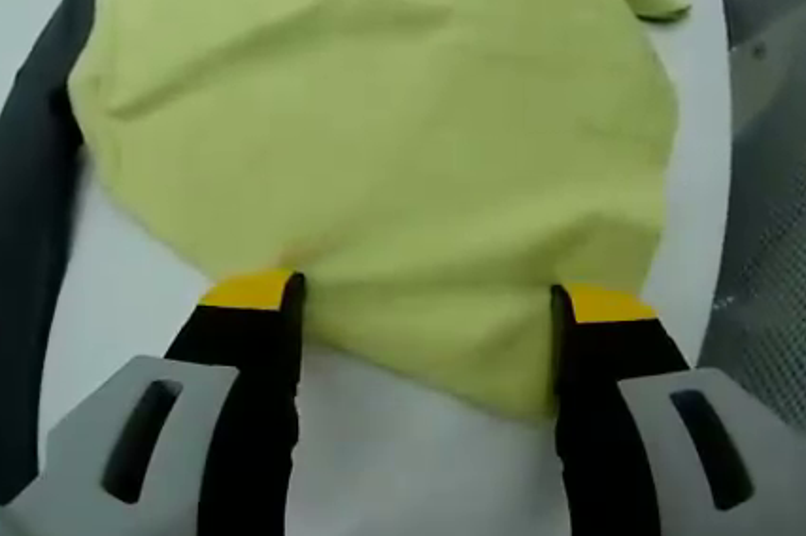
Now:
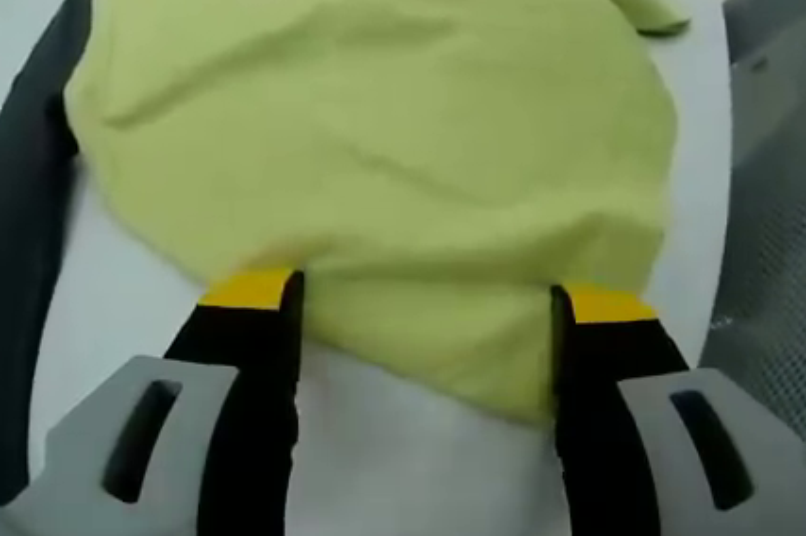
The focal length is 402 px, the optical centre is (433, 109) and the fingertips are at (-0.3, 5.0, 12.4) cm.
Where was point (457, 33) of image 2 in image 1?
[458, 23]
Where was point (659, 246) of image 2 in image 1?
[657, 243]
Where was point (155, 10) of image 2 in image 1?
[159, 0]
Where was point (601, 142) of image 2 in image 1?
[600, 134]
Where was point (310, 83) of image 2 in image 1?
[315, 72]
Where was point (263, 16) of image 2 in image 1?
[267, 4]
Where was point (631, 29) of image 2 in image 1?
[631, 15]
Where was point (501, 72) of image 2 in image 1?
[503, 59]
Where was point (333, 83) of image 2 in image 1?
[338, 72]
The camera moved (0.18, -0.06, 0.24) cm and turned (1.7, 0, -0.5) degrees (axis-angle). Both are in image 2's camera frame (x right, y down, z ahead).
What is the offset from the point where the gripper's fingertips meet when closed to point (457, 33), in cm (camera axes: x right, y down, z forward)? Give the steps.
Same point in image 1: (458, 23)
Lens distortion: small
Without the rotation = (458, 23) rotated by (-1.7, 0, 0.5) degrees = (459, 36)
Shift in y = 36 − 33 = 3 px, too small to triangulate
Depth by eye ≈ 19.0 cm
Right of the camera = (x − centre x) × depth ÷ focal length = (457 − 433) × 19.0 ÷ 402 = 1.1 cm
Down from the camera = (y − centre y) × depth ÷ focal length = (33 − 109) × 19.0 ÷ 402 = -3.6 cm
Offset = (right, down, depth) − fingertips = (1.1, -3.6, 19.0) − (-0.3, 5.0, 12.4) = (1.4, -8.6, 6.6) cm
Would closing now pinch that exact spot? no
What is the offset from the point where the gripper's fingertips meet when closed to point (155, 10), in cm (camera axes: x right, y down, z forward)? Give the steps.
Same point in image 1: (159, 0)
Lens distortion: too large to triangulate
Depth by eye ≈ 19.8 cm
Right of the camera ≈ -17.0 cm
Down from the camera ≈ -6.1 cm
Offset = (right, down, depth) − fingertips = (-17.0, -6.1, 19.8) − (-0.3, 5.0, 12.4) = (-16.7, -11.1, 7.4) cm
Would closing now pinch that exact spot? no
